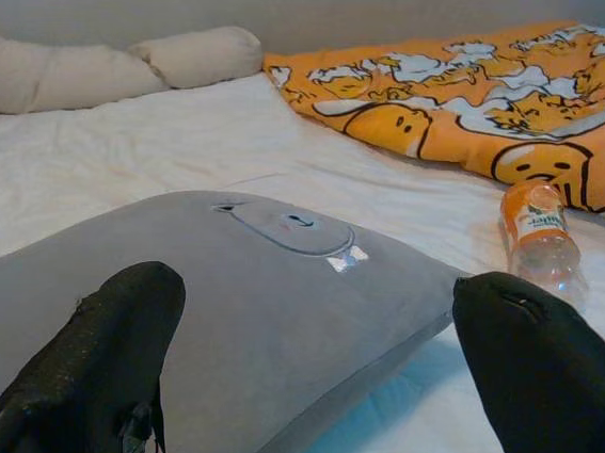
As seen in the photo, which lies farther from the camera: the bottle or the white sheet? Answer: white sheet
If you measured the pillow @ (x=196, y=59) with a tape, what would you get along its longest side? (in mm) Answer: 256
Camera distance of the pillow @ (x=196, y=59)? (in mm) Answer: 988
